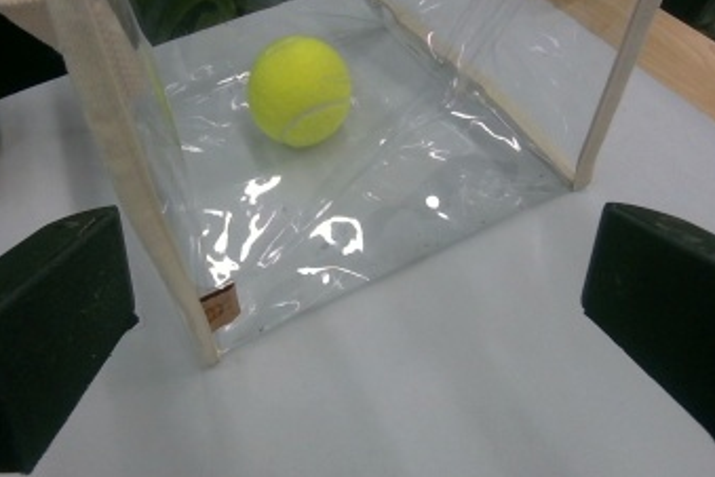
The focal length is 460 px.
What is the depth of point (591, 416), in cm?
21.6
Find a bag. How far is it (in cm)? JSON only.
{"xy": [353, 220], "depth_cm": 28.1}
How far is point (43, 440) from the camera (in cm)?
6.4
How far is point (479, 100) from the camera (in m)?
0.33
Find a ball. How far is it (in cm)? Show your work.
Position in the image: (300, 91)
Endpoints: (299, 36), (299, 146)
Apparent span = 146 − 36 = 110 px
Real span ≈ 6.6 cm
Depth = focal length × real span ÷ apparent span = 460 × 6.6 ÷ 110 = 27.6 cm
